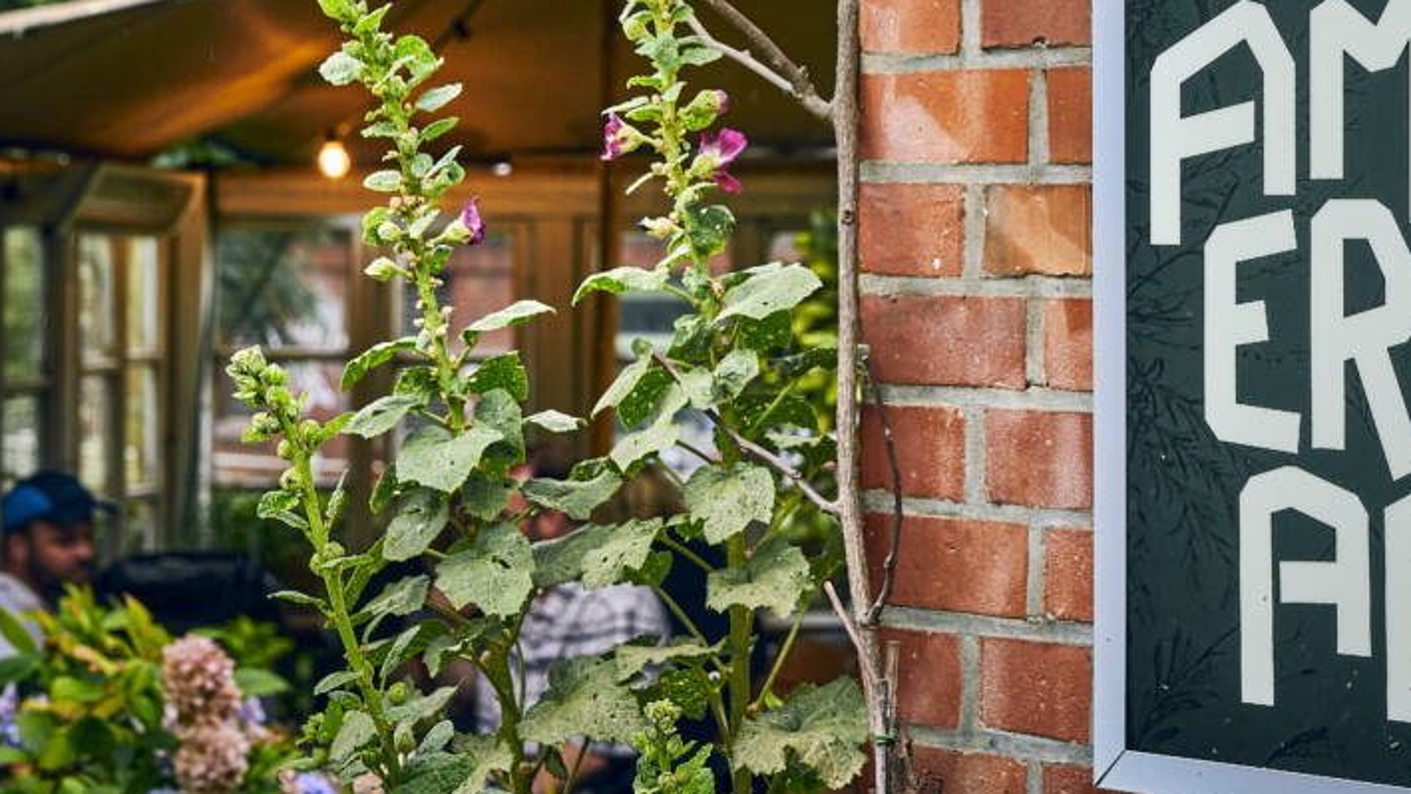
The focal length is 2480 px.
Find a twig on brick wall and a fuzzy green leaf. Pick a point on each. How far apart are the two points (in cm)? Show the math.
Twig on brick wall: at (896, 504), depth ≈ 213.7 cm
Fuzzy green leaf: at (808, 735), depth ≈ 210.5 cm
Offset across the image ≈ 20.6 cm
Depth offset = 213.7 − 210.5 = 3.2 cm
Distance = √(offset across the image² + depth offset²) = √(20.6² + 3.2²) = 20.8 cm
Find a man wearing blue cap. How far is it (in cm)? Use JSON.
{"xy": [28, 562], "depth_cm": 491.7}
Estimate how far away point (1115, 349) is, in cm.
207.8
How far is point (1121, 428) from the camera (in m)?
2.077
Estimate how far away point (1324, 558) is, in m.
2.031
